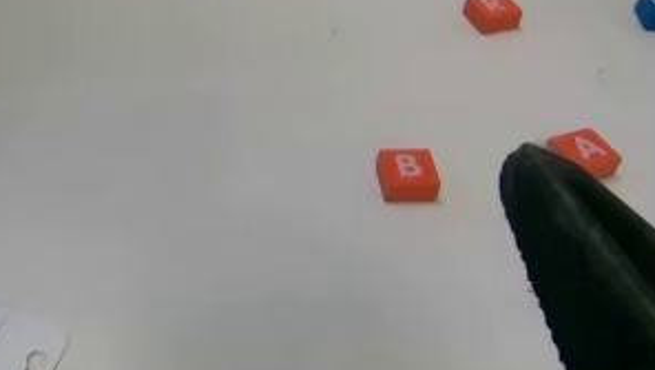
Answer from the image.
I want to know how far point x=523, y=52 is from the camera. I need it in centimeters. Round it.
Point x=523, y=52 has a depth from the camera of 55 centimeters.
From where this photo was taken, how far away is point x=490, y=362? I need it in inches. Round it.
In this image, the depth of point x=490, y=362 is roughly 14 inches.
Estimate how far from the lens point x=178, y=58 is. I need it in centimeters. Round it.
Point x=178, y=58 has a depth from the camera of 50 centimeters.
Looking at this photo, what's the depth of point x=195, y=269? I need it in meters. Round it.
Point x=195, y=269 has a depth from the camera of 0.37 meters.
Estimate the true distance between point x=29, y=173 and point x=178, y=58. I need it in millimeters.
The vector from point x=29, y=173 to point x=178, y=58 has a length of 146 millimeters.
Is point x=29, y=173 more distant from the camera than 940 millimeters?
No.
